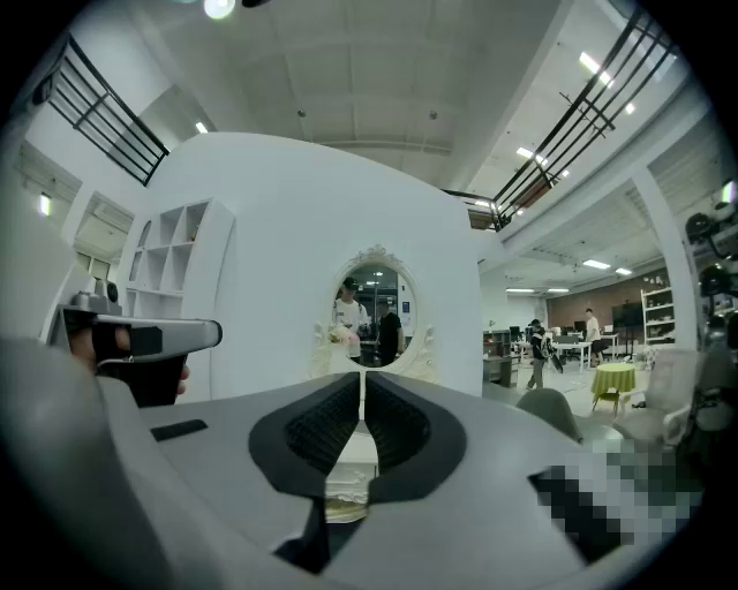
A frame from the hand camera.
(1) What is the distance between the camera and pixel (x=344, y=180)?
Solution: 48.3 centimetres
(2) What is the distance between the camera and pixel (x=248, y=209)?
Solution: 46.6 centimetres
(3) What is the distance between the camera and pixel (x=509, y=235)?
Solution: 247.3 centimetres
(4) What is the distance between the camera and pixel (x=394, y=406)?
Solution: 7.4 centimetres
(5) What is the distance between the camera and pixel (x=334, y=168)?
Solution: 49.6 centimetres
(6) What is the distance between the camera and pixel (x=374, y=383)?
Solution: 9.0 centimetres
